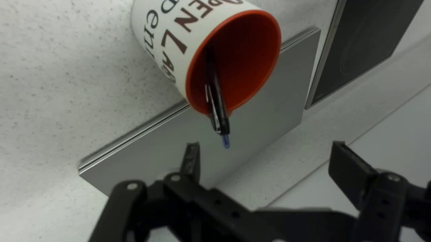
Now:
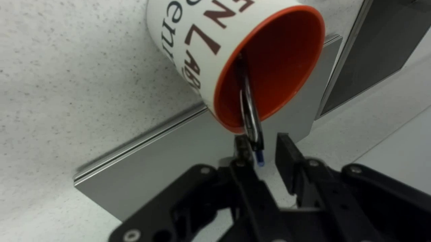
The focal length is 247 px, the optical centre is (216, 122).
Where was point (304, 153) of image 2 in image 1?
[297, 141]
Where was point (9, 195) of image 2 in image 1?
[24, 184]
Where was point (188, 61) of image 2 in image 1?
[165, 60]
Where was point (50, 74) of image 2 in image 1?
[51, 77]
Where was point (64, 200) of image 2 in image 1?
[71, 189]
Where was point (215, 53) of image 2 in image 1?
[183, 53]
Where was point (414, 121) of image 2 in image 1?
[405, 106]
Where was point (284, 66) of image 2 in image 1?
[252, 60]
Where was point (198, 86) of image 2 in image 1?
[174, 81]
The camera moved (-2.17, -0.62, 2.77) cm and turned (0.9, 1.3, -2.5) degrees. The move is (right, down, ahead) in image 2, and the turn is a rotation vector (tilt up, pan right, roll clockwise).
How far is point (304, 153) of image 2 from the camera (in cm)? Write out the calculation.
In image 1: (297, 141)
Lens distortion: small
Without the rotation = (297, 141) rotated by (-0.9, -1.3, 2.5) degrees = (290, 148)
Parallax in x = 290 − 304 = -14 px
Pixels from centre = 290 − 216 = 74 px
Depth = (focal length × move right − pixels from centre × move ahead) ÷ parallax = (247 × (-2.17) − 74 × 2.77) ÷ (-14) = (-535.99 − 204.98) ÷ (-14) = -740.97 ÷ (-14) = 52.9 cm
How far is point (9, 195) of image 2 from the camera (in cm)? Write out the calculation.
In image 1: (24, 184)
Lens distortion: small
Without the rotation = (24, 184) rotated by (-0.9, -1.3, 2.5) degrees = (11, 181)
Parallax in y = 181 − 195 = -14 px
Pixels from centre = 181 − 122 = 59 px
Depth = (focal length × move down − pixels from centre × move ahead) ÷ parallax = (247 × (-0.62) − 59 × 2.77) ÷ (-14) = (-153.14 − 163.43) ÷ (-14) = -316.57 ÷ (-14) = 22.6 cm
